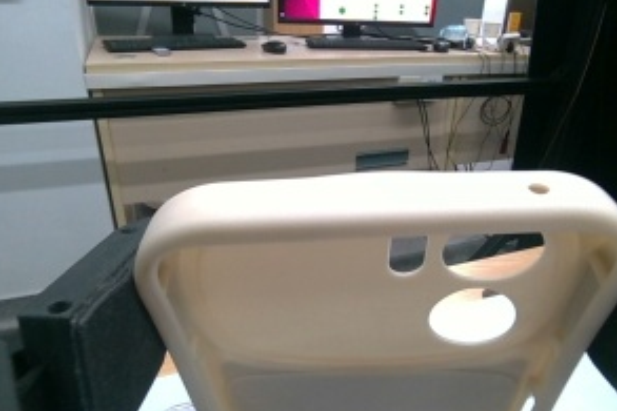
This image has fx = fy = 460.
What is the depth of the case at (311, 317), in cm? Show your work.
Actual size ≈ 7.6 cm
Edge pixels: (152, 317), (607, 317)
Apparent size = 607 - 152 = 455 px
Distance = focal length * actual size / apparent size = 460 * 7.6 / 455 = 7.7 cm
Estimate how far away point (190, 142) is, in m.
1.386
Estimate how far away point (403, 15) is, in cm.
174.5
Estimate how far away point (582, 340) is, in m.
0.079
